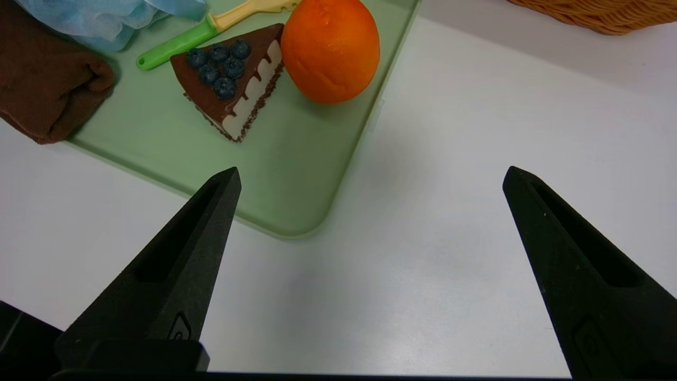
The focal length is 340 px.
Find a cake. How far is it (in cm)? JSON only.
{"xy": [226, 72], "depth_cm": 25.0}
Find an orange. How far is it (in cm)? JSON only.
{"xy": [330, 35], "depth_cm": 22.4}
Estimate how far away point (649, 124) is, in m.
0.283
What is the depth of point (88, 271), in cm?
28.6
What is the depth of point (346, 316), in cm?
27.2
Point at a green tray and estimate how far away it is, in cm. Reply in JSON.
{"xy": [146, 133], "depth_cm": 29.8}
